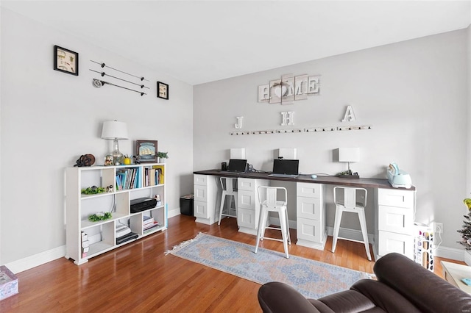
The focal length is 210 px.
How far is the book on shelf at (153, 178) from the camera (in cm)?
323.6
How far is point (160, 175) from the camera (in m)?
3.377
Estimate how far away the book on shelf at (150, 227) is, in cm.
323.3
